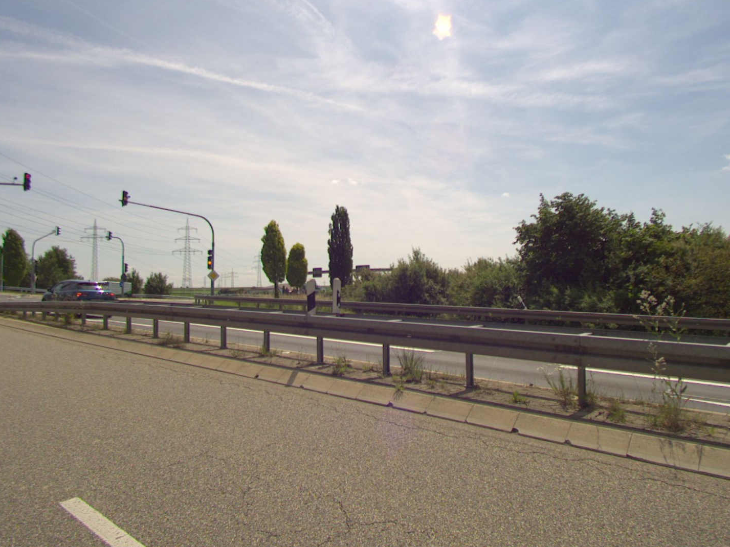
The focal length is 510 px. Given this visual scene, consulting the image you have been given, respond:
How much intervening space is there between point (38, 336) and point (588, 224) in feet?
63.4

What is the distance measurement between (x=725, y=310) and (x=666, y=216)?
583cm

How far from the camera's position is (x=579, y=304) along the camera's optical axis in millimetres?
18766

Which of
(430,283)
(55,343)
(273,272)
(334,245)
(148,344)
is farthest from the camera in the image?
(334,245)

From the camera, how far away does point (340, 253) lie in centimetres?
5853

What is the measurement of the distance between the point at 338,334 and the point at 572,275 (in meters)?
18.1

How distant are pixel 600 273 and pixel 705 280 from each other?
4637mm

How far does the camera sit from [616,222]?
68.6ft

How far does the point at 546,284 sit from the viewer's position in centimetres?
2045

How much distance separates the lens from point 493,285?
21.7m

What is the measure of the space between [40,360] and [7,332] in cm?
608

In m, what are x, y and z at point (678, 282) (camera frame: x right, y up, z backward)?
(11.20, -0.31, -18.31)

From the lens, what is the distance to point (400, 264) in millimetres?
37303

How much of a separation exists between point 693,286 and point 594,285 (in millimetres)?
3483

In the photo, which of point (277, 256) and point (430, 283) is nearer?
point (430, 283)

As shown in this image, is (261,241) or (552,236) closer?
(552,236)

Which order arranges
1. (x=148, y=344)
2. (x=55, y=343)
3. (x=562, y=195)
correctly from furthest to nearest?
(x=562, y=195) → (x=55, y=343) → (x=148, y=344)

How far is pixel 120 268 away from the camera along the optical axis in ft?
161

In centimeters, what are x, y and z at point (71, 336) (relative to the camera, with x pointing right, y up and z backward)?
(-706, -148, -1228)

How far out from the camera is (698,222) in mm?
19068

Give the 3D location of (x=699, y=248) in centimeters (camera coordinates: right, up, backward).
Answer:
(1141, 84, -1747)

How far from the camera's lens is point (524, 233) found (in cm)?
2191

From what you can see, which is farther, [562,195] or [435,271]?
[435,271]
